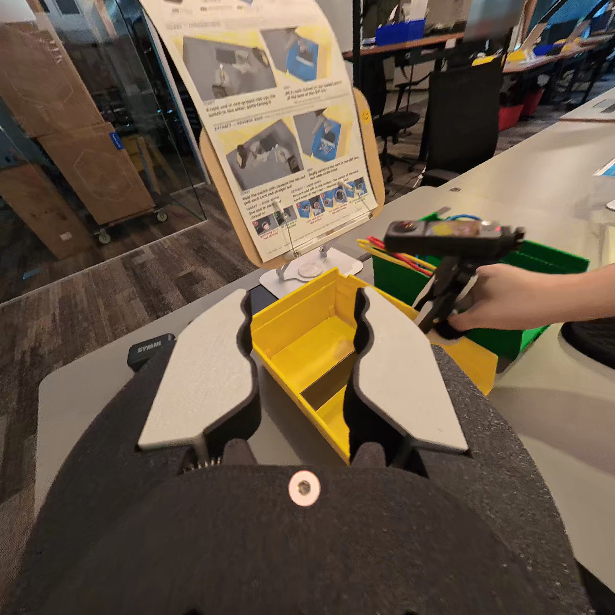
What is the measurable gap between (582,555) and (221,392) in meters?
0.41

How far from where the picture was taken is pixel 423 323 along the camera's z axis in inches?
12.45

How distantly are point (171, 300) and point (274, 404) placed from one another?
5.540 feet

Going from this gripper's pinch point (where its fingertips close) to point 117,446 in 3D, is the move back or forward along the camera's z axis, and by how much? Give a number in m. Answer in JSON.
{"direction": "back", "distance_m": 0.085}

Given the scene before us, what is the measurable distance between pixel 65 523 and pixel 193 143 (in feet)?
13.82

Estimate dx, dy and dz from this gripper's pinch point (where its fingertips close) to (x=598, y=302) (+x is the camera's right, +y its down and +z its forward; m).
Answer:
(0.259, 0.004, 0.084)

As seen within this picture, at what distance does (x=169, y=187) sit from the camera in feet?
11.22

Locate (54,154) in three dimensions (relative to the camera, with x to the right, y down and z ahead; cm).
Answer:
(-202.8, -122.8, 207.2)

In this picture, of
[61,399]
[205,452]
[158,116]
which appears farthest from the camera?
[158,116]

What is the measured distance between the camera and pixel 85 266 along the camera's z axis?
92.34 inches

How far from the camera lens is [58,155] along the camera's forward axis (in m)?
2.08

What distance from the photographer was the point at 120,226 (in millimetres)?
2839

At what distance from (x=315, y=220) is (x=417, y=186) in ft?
8.80

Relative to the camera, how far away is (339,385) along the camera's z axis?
411mm

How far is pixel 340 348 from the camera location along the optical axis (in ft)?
1.53

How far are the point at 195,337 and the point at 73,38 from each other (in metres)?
4.89

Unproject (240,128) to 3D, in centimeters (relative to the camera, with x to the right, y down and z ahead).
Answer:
(-9.9, -26.4, 38.0)

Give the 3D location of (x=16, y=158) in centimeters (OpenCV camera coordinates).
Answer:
(-253.2, -129.6, 224.3)

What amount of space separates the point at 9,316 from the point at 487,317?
2932 mm

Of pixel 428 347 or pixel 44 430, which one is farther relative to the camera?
pixel 44 430

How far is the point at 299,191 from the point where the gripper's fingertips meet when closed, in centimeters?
36.5

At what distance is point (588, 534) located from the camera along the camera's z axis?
10.44 inches

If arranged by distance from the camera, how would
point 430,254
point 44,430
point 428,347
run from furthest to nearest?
point 44,430
point 430,254
point 428,347

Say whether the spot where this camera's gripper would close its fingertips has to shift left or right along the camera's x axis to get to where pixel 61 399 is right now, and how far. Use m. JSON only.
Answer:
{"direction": "left", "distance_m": 0.432}

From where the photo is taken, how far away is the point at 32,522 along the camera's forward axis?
37.62 inches

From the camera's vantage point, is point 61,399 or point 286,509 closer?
point 286,509

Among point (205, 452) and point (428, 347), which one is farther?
point (428, 347)
